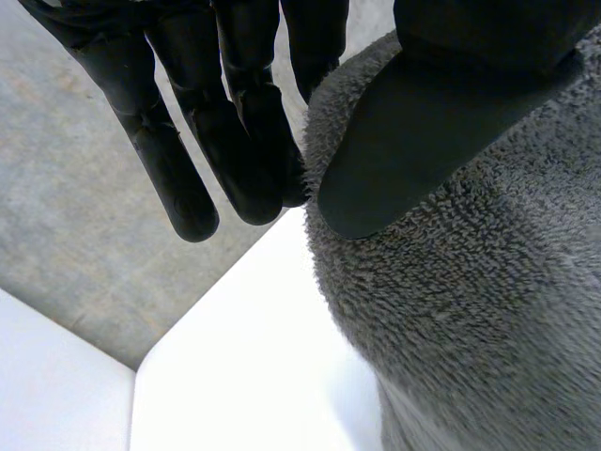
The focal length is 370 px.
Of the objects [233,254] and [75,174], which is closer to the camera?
[75,174]

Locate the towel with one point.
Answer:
(470, 301)

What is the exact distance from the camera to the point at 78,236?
62.3cm

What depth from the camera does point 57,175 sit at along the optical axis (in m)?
0.591

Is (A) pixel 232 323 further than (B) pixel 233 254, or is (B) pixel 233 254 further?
(B) pixel 233 254

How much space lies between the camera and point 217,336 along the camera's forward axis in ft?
1.878

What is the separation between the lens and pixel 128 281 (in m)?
0.670

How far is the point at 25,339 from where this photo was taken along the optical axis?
548 mm

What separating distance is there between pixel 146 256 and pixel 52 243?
150 mm

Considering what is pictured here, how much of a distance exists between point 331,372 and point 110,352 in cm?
51.1

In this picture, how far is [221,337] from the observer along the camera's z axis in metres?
0.563

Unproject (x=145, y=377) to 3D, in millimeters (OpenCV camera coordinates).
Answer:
(-277, 263, 649)

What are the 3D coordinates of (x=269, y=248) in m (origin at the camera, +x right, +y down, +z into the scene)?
(-0.059, 0.036, 0.673)

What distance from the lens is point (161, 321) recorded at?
2.332ft

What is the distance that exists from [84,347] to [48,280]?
0.131m

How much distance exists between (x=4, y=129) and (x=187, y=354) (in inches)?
17.50

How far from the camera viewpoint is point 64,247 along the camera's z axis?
620mm
